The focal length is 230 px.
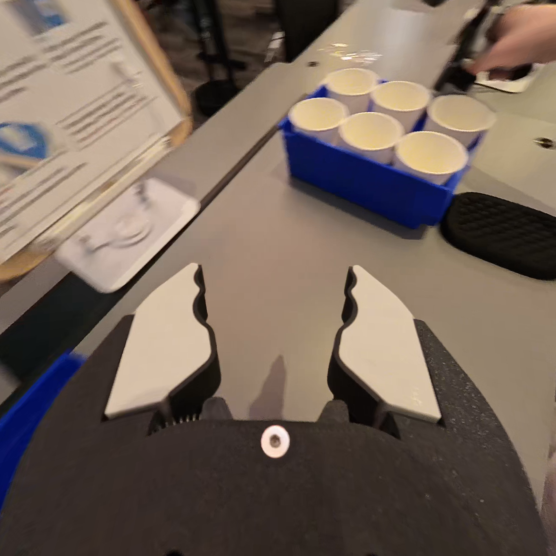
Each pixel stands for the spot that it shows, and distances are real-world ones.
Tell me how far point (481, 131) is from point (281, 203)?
0.322 m

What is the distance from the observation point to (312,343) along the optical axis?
0.329m

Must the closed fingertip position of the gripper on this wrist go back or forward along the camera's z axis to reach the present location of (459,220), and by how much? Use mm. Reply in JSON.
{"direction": "forward", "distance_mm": 242}

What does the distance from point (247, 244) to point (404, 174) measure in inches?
10.20

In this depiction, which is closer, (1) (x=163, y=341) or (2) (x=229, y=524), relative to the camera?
(2) (x=229, y=524)

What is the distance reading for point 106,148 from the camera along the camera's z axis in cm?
27.8

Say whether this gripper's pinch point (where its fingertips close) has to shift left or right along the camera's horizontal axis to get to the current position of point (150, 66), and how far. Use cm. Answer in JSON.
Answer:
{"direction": "left", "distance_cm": 16.1}

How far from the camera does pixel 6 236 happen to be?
0.233 m

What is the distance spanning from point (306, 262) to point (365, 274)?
27.3 cm

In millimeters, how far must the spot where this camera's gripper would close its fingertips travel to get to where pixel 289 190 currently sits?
359

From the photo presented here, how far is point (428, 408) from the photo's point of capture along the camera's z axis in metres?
0.060

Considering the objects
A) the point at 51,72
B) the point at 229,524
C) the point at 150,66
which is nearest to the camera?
the point at 229,524

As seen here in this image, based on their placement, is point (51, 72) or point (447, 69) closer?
point (51, 72)

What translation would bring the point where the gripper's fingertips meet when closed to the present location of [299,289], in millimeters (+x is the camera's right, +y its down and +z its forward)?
(35, 25, 223)

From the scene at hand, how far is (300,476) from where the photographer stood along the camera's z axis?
44 millimetres

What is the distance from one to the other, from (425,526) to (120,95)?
41.1cm

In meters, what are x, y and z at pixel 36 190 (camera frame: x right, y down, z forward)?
(-0.251, -0.091, 0.243)

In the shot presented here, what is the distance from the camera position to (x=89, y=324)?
14.07 inches

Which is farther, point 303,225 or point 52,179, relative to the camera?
point 303,225

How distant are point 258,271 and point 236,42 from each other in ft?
10.060

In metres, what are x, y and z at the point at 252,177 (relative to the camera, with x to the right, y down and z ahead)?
(-0.052, -0.209, 0.483)

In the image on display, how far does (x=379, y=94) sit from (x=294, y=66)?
16.77 inches

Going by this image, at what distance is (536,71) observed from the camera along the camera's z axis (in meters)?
0.659

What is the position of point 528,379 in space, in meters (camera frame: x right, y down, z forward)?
(0.320, 0.129, 0.298)

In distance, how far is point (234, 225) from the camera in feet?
1.408

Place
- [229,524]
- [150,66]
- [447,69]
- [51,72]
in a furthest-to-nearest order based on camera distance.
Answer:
[447,69] > [150,66] > [51,72] > [229,524]

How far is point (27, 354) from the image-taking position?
0.341 metres
